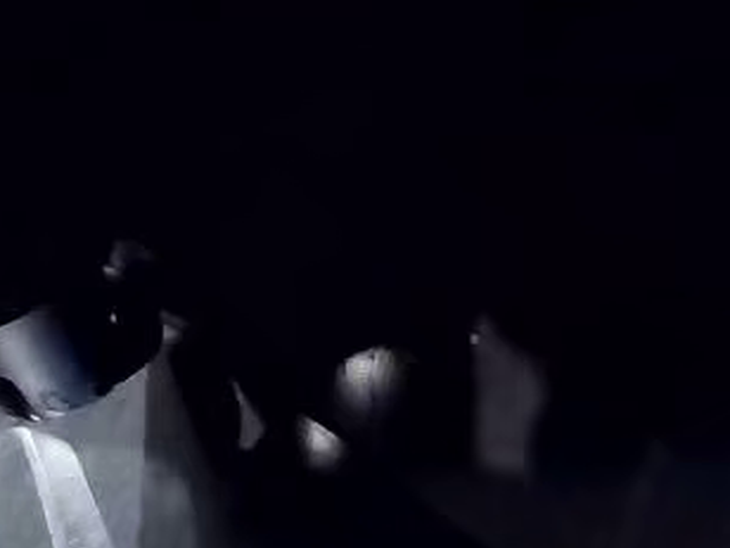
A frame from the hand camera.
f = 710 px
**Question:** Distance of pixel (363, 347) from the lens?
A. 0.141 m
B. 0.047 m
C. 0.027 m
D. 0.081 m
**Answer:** D.

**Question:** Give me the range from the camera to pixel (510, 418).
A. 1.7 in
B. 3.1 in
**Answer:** B.

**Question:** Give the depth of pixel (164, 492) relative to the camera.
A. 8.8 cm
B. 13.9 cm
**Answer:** A.

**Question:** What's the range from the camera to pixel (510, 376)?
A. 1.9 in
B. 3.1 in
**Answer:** B.

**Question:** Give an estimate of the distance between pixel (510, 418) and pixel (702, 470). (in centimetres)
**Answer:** 2.0 cm.

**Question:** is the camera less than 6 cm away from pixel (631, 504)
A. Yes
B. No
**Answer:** B.

